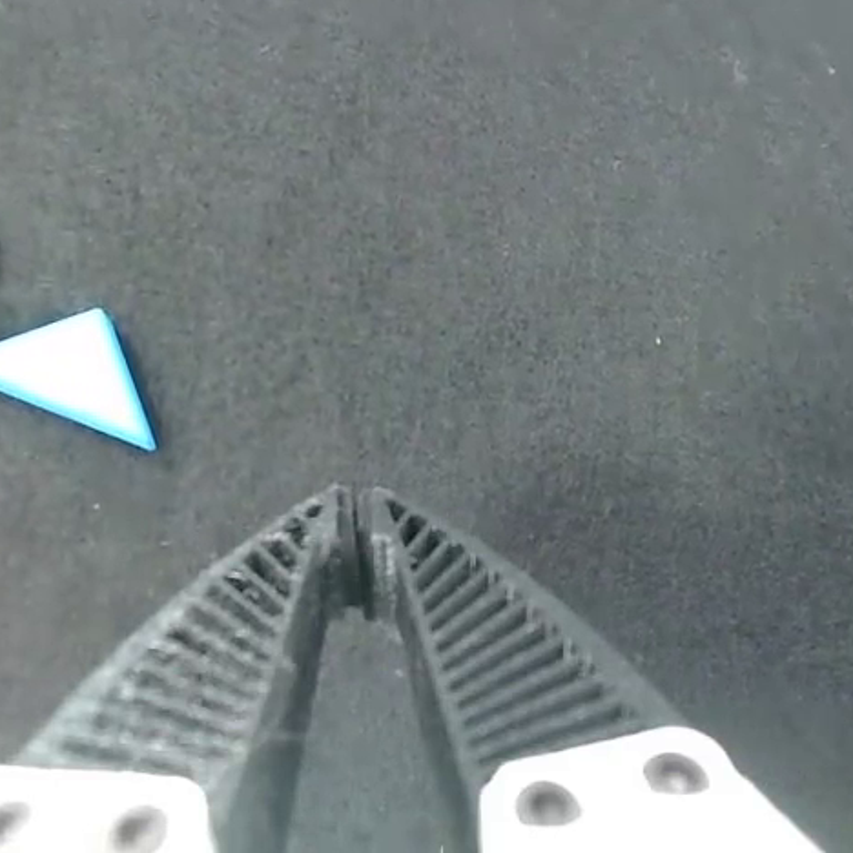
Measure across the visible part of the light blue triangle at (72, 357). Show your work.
Real span ≈ 2.4 cm
Edge pixels: (51, 411), (92, 308)
Span in pixels = √((92 - 51)² + (411 - 308)²) = 111 px
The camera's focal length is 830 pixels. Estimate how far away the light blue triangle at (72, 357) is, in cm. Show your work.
Depth = focal length × real span / span in pixels = 830 × 2.4 / 111 = 17.9 cm
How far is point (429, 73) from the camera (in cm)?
22.1
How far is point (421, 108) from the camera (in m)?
0.217
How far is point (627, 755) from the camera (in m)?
0.081
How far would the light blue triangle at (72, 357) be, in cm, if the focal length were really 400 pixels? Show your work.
Depth = focal length × real span / span in pixels = 400 × 2.4 / 111 = 8.6 cm
